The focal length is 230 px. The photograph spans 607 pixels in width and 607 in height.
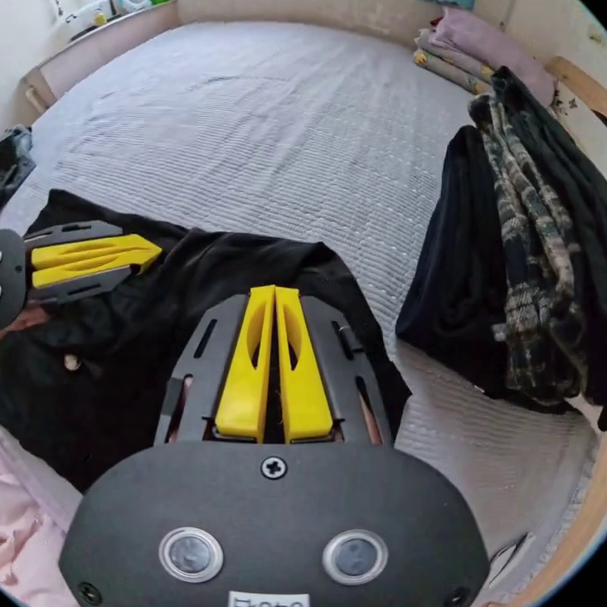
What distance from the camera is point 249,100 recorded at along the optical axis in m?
0.45

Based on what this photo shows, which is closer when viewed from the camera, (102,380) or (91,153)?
(102,380)

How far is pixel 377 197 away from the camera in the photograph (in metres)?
0.38

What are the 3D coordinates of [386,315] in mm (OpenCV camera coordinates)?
(115, 17, 315)

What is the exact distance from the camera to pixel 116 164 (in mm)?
355

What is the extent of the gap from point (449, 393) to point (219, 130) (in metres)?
0.65

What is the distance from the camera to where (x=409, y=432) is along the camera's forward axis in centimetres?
27.5

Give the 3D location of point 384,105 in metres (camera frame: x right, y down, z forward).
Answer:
(0.247, -0.549, 0.492)

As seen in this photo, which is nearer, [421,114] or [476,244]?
[476,244]

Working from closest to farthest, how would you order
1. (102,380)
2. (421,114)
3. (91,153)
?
(102,380) < (91,153) < (421,114)

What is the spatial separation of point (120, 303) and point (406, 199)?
20.00 inches

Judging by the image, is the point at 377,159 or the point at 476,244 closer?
the point at 476,244

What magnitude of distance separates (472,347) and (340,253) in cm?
21.8

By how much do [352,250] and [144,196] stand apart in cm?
38.5

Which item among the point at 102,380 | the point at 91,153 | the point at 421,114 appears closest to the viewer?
the point at 102,380

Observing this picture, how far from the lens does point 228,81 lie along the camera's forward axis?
481 mm

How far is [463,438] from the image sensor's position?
0.28m

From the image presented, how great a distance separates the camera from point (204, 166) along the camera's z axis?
14.36 inches

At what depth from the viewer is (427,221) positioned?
0.38 m

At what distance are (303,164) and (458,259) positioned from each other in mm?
310

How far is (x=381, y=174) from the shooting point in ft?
1.30

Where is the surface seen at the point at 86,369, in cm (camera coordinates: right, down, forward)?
(-31.7, 10.6, 24.2)

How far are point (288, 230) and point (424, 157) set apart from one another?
1.269 feet
